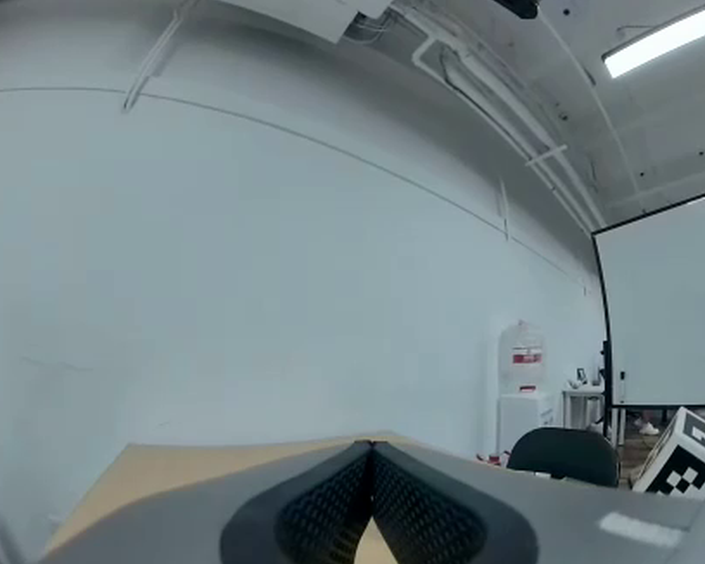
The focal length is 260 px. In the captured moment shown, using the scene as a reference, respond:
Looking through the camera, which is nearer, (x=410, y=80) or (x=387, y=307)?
(x=387, y=307)

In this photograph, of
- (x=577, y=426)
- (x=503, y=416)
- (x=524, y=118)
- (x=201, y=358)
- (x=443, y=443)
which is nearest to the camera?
(x=201, y=358)

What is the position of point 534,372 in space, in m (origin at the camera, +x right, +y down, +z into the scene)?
(1.111, 0.525, 1.314)

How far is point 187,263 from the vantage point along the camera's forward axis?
0.817m

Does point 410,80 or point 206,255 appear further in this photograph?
point 410,80

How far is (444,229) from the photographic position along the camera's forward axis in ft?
4.968

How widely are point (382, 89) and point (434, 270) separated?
4.234 feet

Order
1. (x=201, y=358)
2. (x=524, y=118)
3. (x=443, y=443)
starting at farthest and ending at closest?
(x=524, y=118), (x=443, y=443), (x=201, y=358)

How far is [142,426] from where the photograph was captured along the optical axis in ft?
2.013

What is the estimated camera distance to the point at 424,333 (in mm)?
1241

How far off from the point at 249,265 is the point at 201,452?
641mm

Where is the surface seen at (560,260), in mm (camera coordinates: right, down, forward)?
(2357, -317, 2505)

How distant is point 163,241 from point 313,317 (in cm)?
60.2

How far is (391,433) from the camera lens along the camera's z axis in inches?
38.30

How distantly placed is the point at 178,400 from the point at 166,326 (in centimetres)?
24.1

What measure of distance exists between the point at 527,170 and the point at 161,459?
374.2cm

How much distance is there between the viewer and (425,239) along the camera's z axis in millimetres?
1405

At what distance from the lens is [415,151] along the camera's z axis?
156.7cm

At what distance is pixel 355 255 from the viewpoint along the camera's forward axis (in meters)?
1.151

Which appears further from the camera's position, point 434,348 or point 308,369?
point 434,348

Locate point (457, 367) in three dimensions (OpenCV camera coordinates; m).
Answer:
(0.572, 0.459, 1.303)

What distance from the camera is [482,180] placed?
192.5cm

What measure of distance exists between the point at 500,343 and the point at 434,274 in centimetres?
70.7
